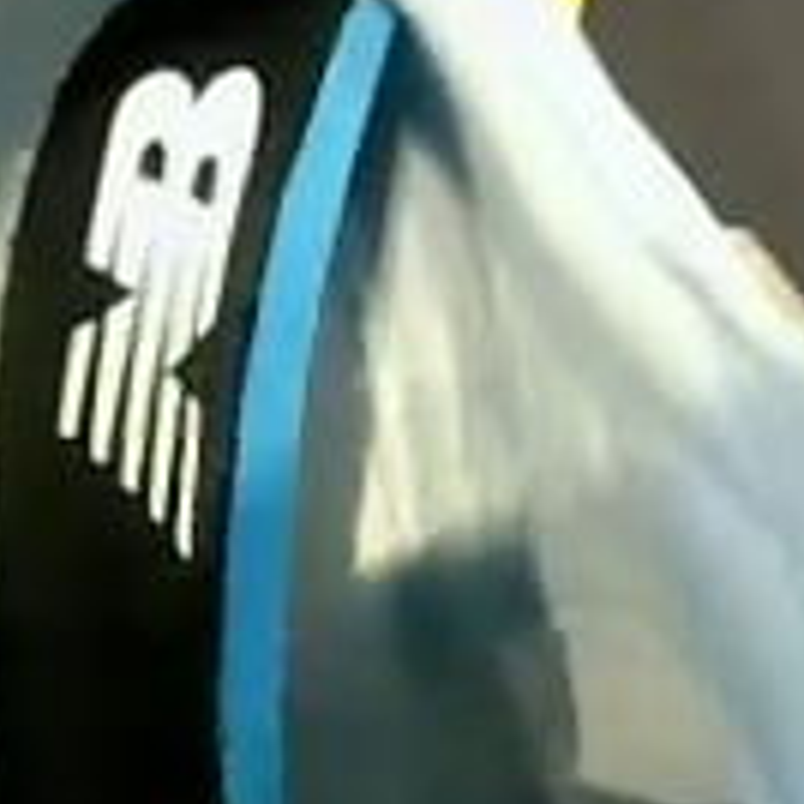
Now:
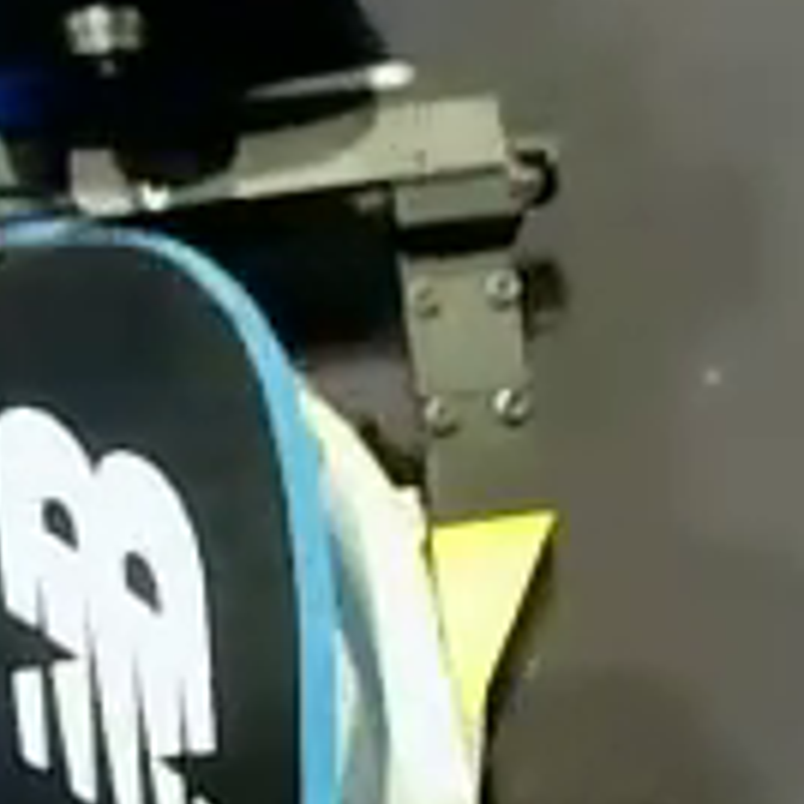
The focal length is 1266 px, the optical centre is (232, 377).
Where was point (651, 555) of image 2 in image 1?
[687, 40]
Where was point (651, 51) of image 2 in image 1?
out of view
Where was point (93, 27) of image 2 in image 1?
out of view
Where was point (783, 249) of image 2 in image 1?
out of view
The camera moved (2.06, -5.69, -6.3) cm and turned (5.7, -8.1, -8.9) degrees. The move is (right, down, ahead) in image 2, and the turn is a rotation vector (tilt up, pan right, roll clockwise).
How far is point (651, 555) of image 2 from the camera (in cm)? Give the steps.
Same point in image 1: (687, 40)
Lens distortion: too large to triangulate
Estimated depth ≈ 24.1 cm
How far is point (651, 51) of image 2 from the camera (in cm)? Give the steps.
Same point in image 1: out of view, so can't triangulate
Estimated depth ≈ 27.7 cm
